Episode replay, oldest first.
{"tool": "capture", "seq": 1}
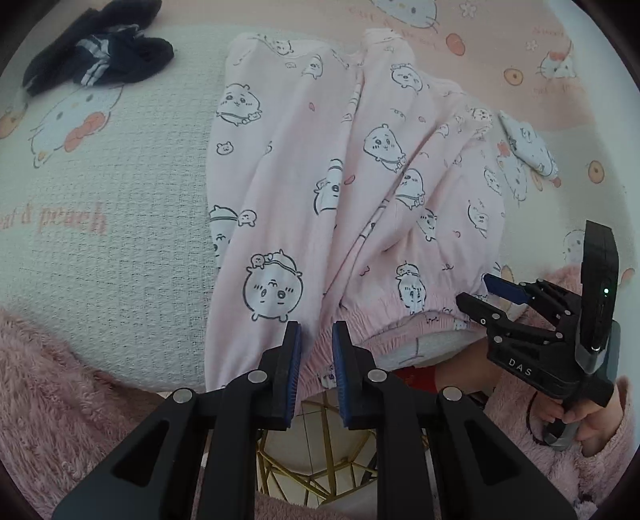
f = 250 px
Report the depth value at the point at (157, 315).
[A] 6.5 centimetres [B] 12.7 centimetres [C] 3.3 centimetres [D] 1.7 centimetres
[B] 12.7 centimetres

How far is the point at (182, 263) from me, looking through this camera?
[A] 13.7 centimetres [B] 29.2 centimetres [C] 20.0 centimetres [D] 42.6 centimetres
[A] 13.7 centimetres

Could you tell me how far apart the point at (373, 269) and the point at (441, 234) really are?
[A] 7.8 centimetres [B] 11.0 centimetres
[A] 7.8 centimetres

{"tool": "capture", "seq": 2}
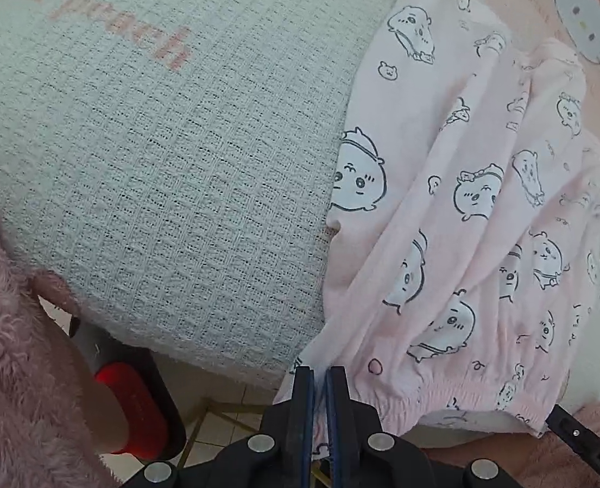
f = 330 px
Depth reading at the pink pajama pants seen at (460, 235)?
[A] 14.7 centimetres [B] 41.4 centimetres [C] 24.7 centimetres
[A] 14.7 centimetres

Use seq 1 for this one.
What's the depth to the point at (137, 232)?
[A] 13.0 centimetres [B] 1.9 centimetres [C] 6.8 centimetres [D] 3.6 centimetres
[A] 13.0 centimetres

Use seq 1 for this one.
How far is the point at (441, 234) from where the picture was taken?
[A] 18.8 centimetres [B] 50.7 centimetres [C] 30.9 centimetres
[A] 18.8 centimetres

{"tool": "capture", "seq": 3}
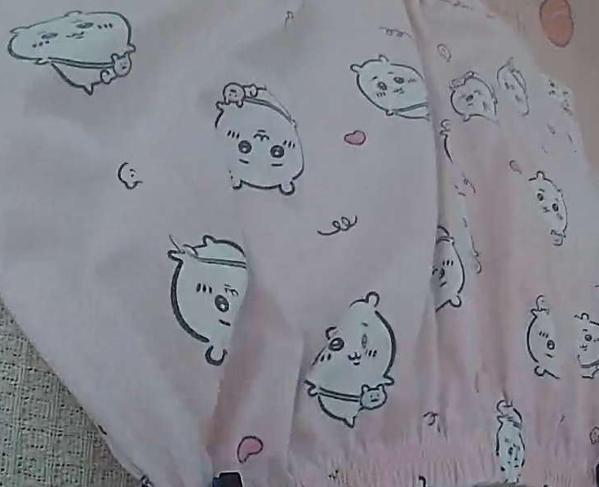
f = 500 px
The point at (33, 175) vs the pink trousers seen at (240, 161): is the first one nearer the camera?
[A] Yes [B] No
[A] Yes

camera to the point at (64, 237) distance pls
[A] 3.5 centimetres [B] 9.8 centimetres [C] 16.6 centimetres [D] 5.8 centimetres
[B] 9.8 centimetres

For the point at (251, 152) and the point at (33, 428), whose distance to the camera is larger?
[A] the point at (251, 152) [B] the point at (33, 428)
[A] the point at (251, 152)

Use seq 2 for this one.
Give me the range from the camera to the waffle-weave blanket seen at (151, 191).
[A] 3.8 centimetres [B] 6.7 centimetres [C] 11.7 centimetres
[C] 11.7 centimetres

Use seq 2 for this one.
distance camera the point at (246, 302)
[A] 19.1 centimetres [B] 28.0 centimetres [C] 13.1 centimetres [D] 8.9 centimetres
[C] 13.1 centimetres

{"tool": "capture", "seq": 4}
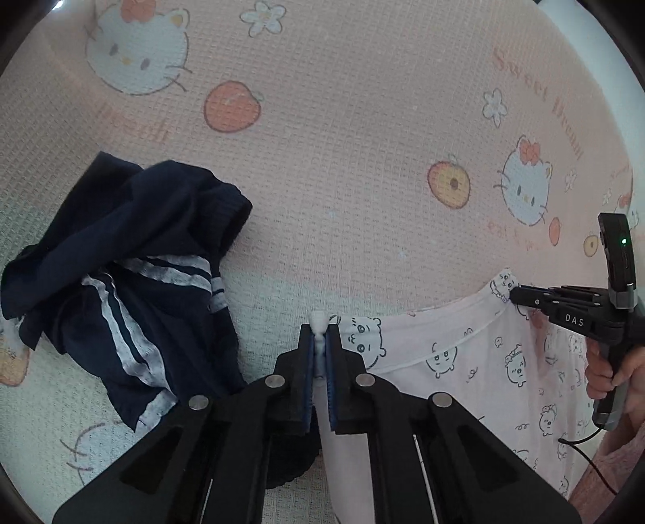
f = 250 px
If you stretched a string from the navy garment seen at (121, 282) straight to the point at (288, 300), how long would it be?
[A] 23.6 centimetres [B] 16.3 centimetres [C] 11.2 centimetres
[C] 11.2 centimetres

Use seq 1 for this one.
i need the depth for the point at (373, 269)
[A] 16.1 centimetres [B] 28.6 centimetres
[A] 16.1 centimetres

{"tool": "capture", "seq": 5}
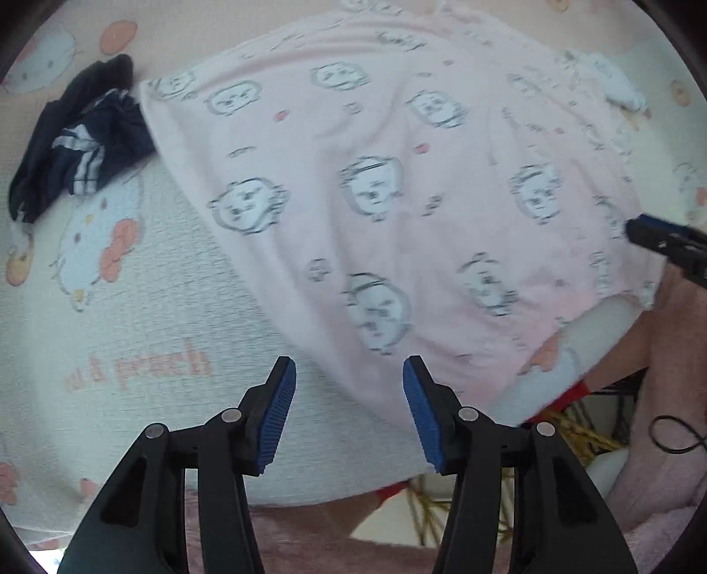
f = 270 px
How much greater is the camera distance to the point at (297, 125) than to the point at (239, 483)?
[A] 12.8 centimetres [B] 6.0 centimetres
[A] 12.8 centimetres

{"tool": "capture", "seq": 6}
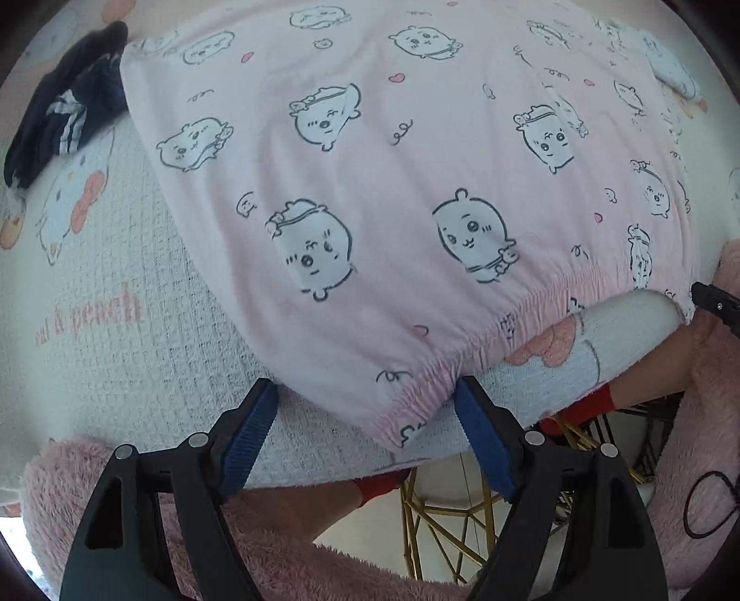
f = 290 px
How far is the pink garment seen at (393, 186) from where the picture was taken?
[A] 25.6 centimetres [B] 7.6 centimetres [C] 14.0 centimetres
[C] 14.0 centimetres

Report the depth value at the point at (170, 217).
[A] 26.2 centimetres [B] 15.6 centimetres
[B] 15.6 centimetres

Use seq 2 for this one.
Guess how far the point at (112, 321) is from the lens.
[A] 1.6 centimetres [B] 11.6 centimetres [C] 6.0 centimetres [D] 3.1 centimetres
[B] 11.6 centimetres

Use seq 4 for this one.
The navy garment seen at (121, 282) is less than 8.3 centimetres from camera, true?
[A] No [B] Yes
[A] No

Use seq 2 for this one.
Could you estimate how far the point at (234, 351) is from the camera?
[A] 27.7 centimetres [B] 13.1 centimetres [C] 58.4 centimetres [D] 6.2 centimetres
[B] 13.1 centimetres

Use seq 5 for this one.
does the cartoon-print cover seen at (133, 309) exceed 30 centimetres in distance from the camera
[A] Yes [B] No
[B] No

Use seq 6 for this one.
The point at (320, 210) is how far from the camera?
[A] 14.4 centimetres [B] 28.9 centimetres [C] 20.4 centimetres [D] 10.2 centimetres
[A] 14.4 centimetres

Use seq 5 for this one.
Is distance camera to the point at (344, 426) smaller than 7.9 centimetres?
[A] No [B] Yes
[A] No

